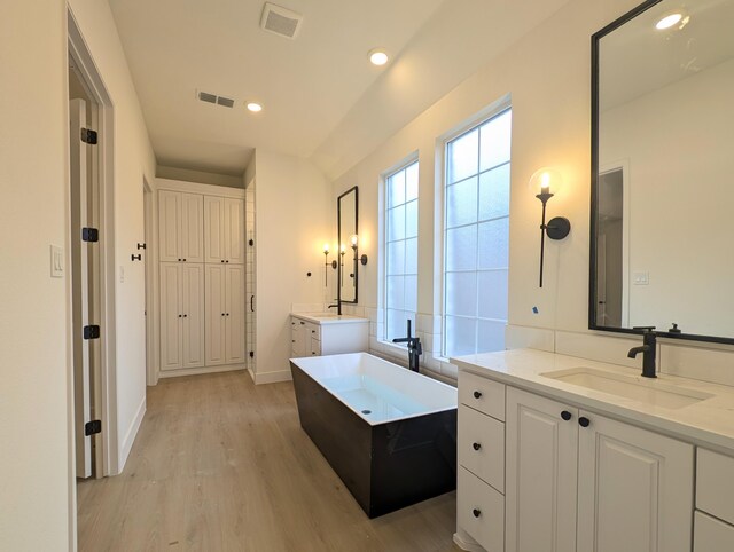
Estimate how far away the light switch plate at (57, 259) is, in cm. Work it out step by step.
Edges: (57, 246), (57, 278)
Real size: about 12.5 cm
Apparent size = 278 - 246 = 32 px
Focal length: about 340 px
Distance = focal length * real size / apparent size = 340 * 12.5 / 32 = 132.8 cm
